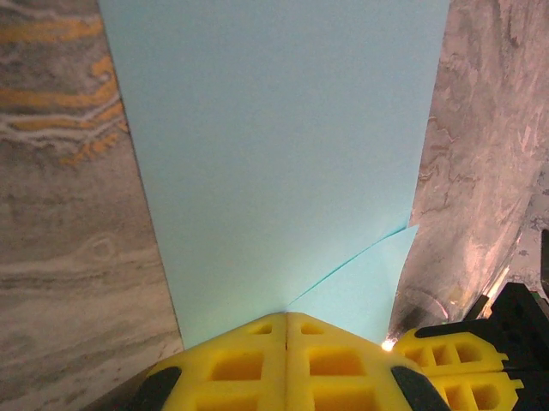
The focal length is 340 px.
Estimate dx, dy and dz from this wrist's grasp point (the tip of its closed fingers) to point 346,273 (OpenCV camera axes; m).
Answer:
(0.022, -0.012, 0.020)

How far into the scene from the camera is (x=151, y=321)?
0.199ft

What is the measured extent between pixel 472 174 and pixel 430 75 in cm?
10.7

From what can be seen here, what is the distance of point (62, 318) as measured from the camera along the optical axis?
49mm

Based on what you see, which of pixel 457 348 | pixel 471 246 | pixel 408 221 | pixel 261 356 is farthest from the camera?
pixel 471 246

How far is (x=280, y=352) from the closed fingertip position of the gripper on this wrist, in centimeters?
2.5

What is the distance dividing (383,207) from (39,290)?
101 millimetres

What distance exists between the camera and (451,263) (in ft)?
0.77

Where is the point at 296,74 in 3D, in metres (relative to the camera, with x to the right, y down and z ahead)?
(0.004, -0.026, 0.067)

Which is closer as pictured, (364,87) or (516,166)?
(364,87)

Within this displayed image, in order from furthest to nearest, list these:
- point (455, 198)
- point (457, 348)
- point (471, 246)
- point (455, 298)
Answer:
1. point (455, 298)
2. point (471, 246)
3. point (455, 198)
4. point (457, 348)

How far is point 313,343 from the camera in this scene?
72 millimetres

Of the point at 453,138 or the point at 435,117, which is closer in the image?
the point at 435,117

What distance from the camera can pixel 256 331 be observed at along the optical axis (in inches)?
3.14

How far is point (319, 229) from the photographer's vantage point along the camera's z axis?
9.1 cm

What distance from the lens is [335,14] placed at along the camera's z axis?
0.07 metres

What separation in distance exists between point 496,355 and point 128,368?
162mm

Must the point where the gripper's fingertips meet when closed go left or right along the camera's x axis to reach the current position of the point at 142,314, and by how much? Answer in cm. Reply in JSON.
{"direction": "left", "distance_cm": 2.5}

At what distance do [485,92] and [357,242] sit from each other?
0.375ft

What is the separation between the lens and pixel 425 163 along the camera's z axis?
13.4 centimetres

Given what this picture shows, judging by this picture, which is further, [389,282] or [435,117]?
[389,282]

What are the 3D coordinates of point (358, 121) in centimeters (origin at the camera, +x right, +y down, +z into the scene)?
(2.1, -2.2, 8.8)

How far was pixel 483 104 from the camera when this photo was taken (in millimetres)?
167

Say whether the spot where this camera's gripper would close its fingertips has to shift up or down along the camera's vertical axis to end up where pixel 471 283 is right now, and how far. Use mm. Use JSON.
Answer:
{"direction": "down", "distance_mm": 44}

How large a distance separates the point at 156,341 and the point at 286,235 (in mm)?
36

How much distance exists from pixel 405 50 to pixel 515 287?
0.496 ft

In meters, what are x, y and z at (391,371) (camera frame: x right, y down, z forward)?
(0.021, 0.030, 0.061)
